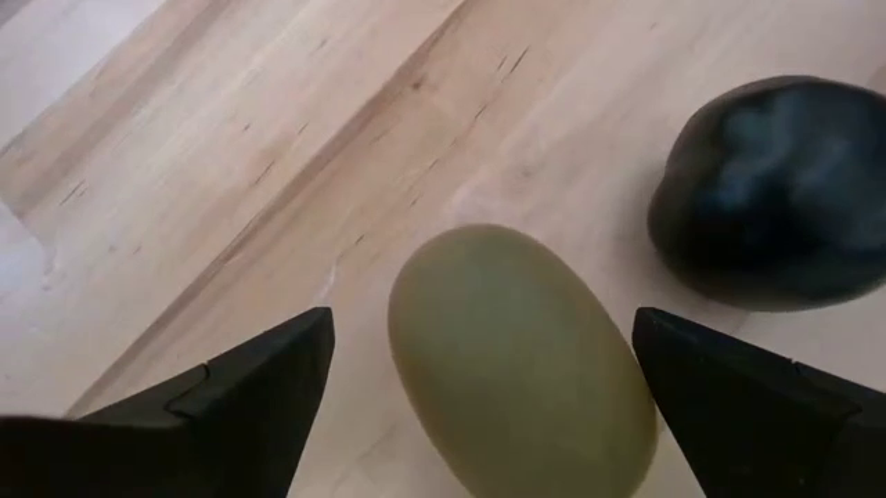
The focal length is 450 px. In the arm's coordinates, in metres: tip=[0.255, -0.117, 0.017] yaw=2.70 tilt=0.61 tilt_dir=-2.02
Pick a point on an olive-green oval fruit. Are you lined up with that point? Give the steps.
Olive-green oval fruit: at (521, 374)
Spot straight below the gripper: (488, 331)
Offset right in the image ~ 0.005 m
Offset up in the image ~ -0.011 m
Image right, in the arm's axes = (cos(yaw), sin(yaw)) = (cos(2.70), sin(2.70)) = (-0.904, 0.427)
Image up, in the arm's axes = (-sin(yaw), cos(yaw)) = (-0.427, -0.904)
Move = offset right * image right + offset up * image up = 0.005 * (-0.904, 0.427) + (-0.011) * (-0.427, -0.904) = (0.000, 0.012) m
Goal = tip + move = (0.255, -0.117) + (0.000, 0.012) = (0.255, -0.105) m
Length of the move = sqrt(0.000**2 + 0.012**2) = 0.012 m
Lined up (within 0.02 m)? 0.012 < 0.02, so yes
